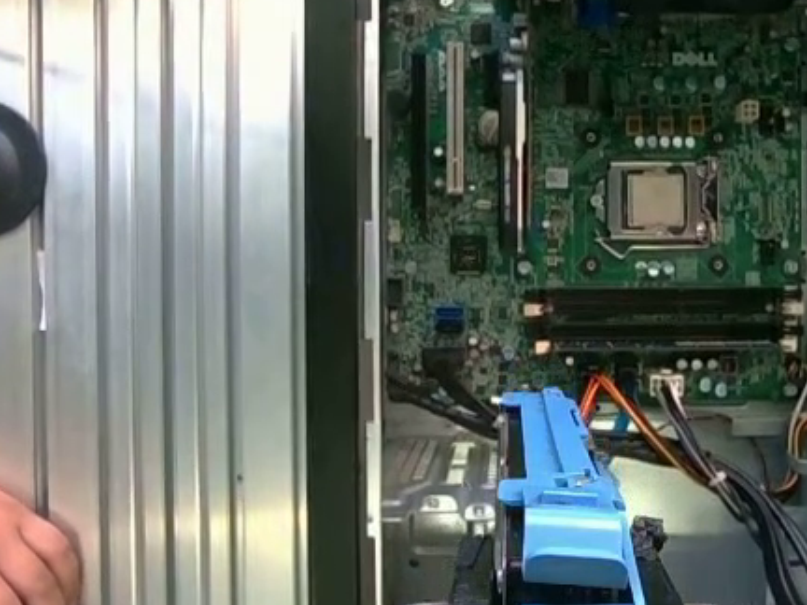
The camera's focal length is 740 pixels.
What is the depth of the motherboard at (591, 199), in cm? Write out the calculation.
Actual span ~ 20.4 cm
Edge pixels: (588, 373), (596, 24)
Apparent span = sqrt((596 - 588)**2 + (373 - 24)**2) = 349 px
Depth = focal length * actual span / apparent span = 740 * 20.4 / 349 = 43.3 cm
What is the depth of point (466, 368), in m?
0.428
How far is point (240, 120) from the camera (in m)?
0.444
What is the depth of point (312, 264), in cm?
27.4
